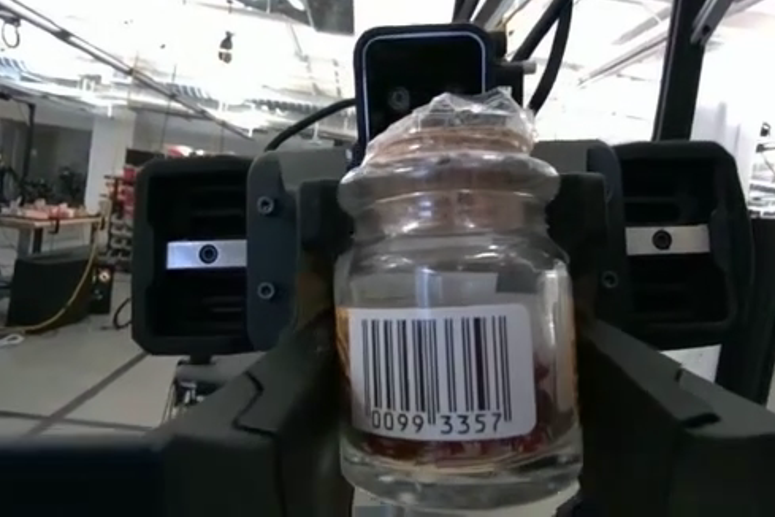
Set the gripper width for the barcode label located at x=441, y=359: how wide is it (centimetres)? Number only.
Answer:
1.9
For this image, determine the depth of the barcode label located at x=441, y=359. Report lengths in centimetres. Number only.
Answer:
7.4
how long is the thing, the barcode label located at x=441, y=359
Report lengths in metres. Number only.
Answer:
0.028
